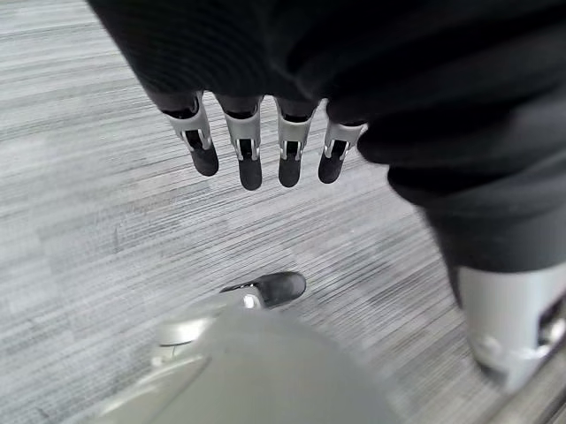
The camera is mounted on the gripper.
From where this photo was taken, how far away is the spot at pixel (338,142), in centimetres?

16.3 cm

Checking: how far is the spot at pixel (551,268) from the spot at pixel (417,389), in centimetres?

65.1 cm

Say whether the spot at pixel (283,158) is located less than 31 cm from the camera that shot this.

yes

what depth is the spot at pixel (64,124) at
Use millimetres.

548 mm

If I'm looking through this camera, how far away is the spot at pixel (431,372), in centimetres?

60.9 cm

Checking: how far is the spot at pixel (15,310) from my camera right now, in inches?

18.4 in

